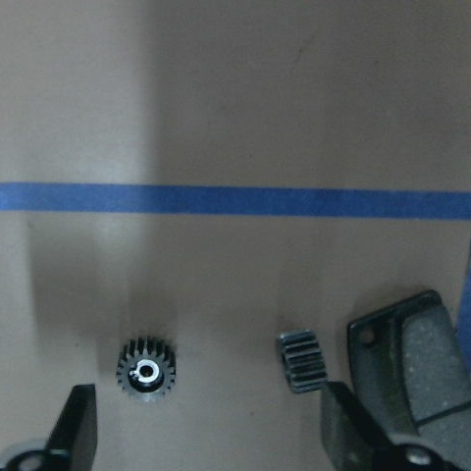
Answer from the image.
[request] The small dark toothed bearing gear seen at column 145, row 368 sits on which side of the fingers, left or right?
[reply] left
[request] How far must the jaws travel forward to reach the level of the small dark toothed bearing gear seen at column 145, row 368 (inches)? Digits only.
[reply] 0.3
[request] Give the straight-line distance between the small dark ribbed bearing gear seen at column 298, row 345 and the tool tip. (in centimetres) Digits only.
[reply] 4.0
